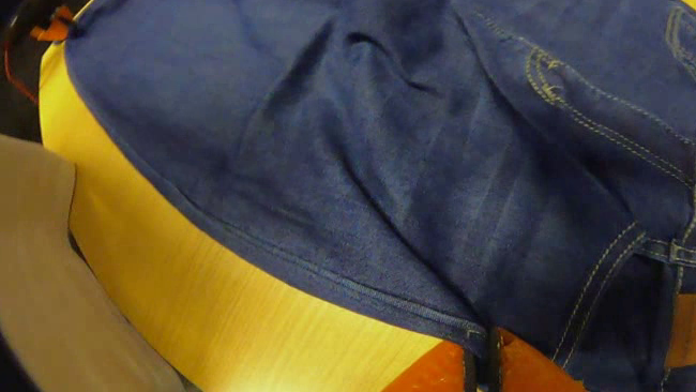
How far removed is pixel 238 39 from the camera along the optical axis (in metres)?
0.219

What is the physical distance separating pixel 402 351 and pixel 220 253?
0.113m

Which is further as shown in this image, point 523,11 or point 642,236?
point 523,11

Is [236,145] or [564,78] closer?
[564,78]

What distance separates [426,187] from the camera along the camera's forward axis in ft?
0.514

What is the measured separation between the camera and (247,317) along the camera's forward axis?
0.174 metres

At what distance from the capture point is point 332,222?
166 mm

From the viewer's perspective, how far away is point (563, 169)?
0.135 meters

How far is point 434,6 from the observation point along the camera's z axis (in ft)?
0.584

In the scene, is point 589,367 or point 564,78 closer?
point 589,367

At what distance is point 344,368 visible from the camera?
6.03 inches

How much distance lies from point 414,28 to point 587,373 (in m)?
0.227

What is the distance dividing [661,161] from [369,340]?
0.584 feet

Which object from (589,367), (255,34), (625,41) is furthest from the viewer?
(255,34)

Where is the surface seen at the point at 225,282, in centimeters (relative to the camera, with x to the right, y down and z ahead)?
(-7.3, 5.2, 18.2)

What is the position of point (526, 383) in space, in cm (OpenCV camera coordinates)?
(4.7, 6.6, 7.9)

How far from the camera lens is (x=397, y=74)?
6.90 inches

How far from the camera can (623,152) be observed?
12.4 centimetres

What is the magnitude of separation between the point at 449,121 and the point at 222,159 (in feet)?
0.435

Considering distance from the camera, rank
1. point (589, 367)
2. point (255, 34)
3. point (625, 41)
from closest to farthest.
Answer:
point (589, 367) → point (625, 41) → point (255, 34)

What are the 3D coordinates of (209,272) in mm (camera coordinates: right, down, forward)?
(-85, 48, 186)

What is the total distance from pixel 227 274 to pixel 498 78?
0.607ft

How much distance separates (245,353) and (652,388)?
216 mm
